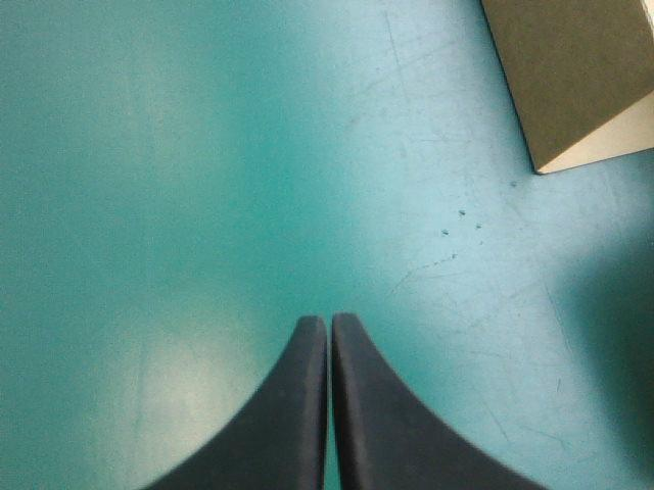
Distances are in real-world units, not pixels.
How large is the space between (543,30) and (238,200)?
17.2 cm

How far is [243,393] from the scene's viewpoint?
0.263 m

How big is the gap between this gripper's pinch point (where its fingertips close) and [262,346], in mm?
154

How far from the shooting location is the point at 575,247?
25.3 cm

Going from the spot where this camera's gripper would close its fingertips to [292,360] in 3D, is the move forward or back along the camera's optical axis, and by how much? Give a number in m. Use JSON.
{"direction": "back", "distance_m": 0.027}

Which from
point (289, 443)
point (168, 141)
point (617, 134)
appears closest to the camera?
point (289, 443)

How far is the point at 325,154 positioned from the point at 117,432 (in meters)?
0.185

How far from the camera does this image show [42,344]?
0.929 feet

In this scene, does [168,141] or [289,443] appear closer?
[289,443]

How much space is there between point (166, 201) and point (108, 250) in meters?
0.042

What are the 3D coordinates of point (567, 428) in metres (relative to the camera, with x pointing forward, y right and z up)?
(0.238, 0.114, -0.097)

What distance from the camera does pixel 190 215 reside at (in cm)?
28.5

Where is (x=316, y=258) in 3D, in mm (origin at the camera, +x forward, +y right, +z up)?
(271, -4, -21)

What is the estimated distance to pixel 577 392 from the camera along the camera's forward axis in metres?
0.241

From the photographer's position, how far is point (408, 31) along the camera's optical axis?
0.288m

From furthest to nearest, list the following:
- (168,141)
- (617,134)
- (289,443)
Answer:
(168,141) → (617,134) → (289,443)

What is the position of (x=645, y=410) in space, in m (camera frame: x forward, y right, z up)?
(0.235, 0.149, -0.088)

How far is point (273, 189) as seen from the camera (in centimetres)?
28.2

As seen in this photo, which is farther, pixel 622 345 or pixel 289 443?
pixel 622 345

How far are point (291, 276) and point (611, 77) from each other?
17.0cm

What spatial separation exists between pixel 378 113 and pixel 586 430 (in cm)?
18.7

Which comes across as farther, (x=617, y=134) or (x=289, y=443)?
(x=617, y=134)

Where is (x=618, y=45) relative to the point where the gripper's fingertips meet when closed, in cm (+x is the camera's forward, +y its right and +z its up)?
(5.8, 10.2, 9.3)

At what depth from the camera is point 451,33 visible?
28.4cm

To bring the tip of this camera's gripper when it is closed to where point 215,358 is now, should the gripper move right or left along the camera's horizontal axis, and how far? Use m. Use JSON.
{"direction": "left", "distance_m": 0.059}

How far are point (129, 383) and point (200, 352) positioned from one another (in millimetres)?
42

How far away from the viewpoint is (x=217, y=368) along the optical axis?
26.7 cm
